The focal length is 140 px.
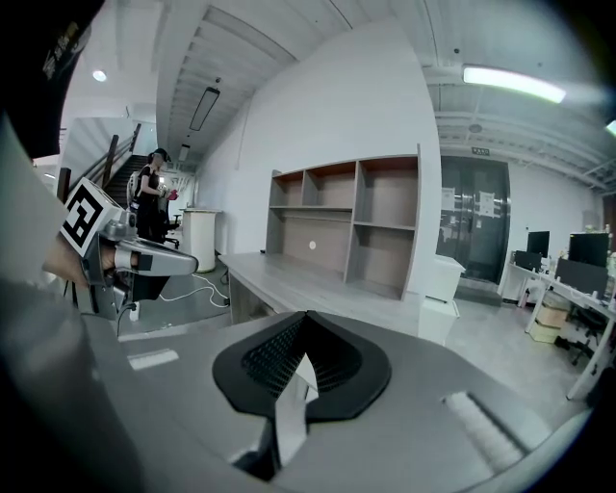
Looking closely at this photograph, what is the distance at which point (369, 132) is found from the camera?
0.628 m

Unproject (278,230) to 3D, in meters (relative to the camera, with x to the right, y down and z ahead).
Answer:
(-0.220, -0.086, 1.049)

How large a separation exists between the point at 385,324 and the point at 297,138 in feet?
3.962

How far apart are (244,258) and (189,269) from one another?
757mm

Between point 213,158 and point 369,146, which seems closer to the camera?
point 369,146

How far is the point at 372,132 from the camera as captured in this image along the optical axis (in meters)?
0.617

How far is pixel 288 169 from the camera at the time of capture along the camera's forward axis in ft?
3.358

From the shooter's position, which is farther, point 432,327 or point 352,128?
point 352,128

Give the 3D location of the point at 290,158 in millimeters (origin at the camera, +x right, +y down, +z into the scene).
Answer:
(-140, -636, 1006)

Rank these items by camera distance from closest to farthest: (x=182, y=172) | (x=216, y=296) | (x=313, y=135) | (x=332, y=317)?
1. (x=332, y=317)
2. (x=313, y=135)
3. (x=216, y=296)
4. (x=182, y=172)

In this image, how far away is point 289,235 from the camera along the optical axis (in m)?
1.028

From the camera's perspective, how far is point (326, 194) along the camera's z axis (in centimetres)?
81.9

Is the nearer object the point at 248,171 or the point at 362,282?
the point at 362,282

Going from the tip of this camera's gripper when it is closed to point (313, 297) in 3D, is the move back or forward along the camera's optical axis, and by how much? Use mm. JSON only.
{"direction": "forward", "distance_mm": 371}

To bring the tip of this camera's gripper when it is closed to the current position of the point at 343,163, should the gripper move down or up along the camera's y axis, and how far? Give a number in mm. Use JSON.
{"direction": "up", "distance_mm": 416}

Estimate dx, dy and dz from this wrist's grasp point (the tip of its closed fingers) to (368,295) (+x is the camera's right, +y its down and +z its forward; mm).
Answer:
(235, 150, 409)

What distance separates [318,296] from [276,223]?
68.5 centimetres

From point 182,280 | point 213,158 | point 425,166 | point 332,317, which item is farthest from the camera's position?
point 213,158

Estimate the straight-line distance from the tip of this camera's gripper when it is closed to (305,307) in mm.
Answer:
333

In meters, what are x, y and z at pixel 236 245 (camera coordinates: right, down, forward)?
(-0.868, 0.034, 1.634)

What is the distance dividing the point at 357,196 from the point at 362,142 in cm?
34.8

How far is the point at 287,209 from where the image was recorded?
100.6 cm

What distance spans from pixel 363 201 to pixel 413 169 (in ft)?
0.889

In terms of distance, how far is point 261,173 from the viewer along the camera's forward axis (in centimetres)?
126.3

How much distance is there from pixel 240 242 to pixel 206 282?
567 mm

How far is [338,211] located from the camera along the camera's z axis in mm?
748

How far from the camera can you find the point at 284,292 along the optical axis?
49.2cm
